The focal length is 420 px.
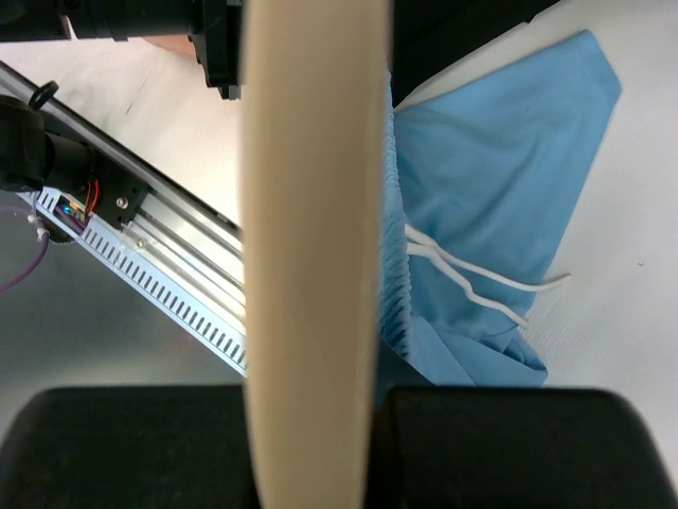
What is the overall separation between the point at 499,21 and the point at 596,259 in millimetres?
250

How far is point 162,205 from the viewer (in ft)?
1.64

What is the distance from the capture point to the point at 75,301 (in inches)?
20.92

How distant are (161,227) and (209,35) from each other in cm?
35.1

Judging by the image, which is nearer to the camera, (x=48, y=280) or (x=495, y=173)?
(x=495, y=173)

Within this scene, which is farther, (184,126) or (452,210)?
(184,126)

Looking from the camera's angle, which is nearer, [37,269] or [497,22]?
[497,22]

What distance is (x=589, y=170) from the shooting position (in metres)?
0.39

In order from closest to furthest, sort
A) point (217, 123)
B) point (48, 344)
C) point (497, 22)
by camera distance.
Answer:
1. point (497, 22)
2. point (217, 123)
3. point (48, 344)

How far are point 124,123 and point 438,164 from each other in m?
0.39

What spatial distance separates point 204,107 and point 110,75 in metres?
0.14

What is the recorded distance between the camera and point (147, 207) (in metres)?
0.51

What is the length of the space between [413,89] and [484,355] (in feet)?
0.91

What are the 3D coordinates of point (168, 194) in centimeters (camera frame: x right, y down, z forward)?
(-21.0, -7.8, 49.9)

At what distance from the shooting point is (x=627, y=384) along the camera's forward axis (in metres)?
0.39

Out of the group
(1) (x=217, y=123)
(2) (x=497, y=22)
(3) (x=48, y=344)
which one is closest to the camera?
(2) (x=497, y=22)

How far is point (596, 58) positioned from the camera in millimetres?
389

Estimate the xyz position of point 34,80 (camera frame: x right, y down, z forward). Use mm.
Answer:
(-413, -239, 549)

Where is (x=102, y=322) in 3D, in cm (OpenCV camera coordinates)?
(-30.6, 8.1, 52.2)

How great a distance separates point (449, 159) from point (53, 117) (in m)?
0.51

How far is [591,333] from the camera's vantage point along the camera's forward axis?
1.291 ft

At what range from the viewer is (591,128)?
0.39 m

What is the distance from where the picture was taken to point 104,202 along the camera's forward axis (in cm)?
51.1
